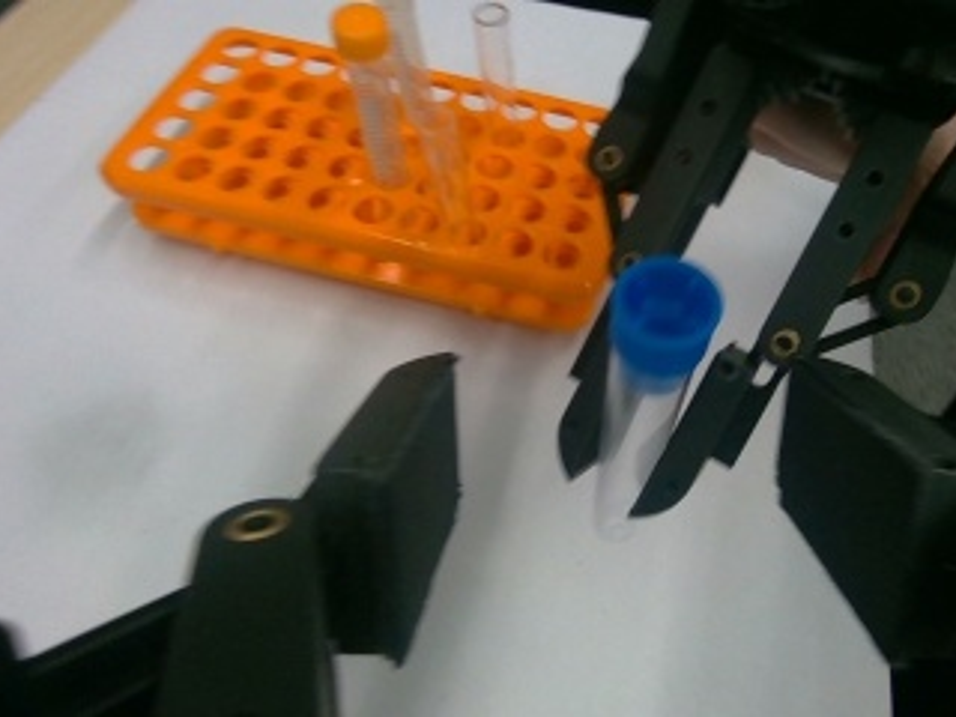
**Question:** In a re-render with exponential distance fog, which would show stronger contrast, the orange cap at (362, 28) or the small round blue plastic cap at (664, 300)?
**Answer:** the small round blue plastic cap

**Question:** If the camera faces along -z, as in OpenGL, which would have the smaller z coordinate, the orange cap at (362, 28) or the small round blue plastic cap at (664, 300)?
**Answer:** the orange cap

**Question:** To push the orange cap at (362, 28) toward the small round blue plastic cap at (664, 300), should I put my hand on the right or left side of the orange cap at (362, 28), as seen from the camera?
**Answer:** left

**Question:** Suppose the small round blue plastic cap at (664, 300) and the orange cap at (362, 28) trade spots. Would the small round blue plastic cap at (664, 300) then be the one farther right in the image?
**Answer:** no

